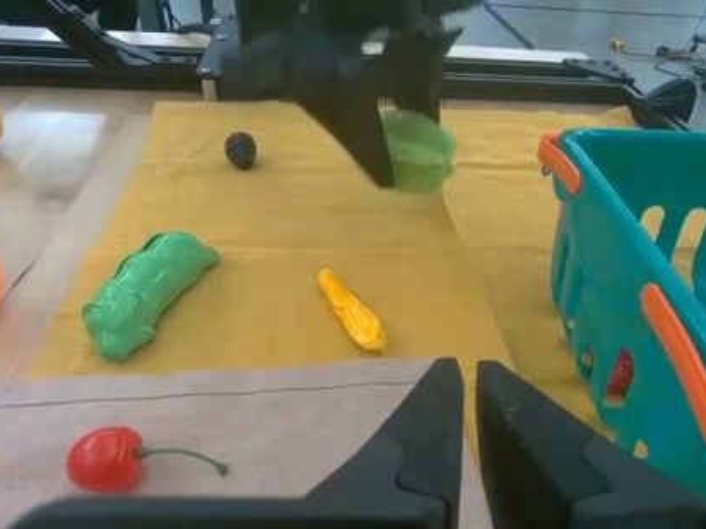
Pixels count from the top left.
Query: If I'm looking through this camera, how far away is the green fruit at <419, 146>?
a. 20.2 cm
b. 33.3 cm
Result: b
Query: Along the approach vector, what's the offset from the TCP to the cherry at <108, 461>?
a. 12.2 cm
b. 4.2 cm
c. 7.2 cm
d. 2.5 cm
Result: c
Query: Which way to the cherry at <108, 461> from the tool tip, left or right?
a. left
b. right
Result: a
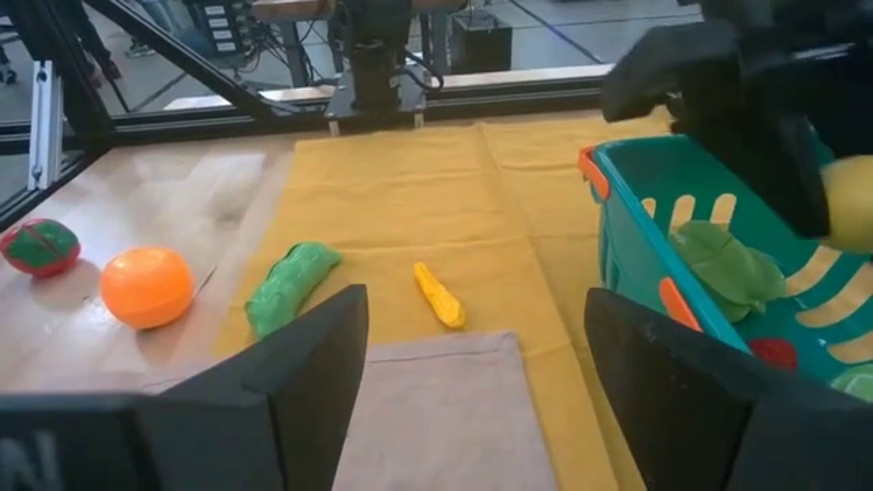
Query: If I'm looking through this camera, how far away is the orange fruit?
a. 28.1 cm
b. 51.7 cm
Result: a
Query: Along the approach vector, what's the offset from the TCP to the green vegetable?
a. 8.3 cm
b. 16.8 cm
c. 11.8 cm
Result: b
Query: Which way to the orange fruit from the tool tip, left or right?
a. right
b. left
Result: b
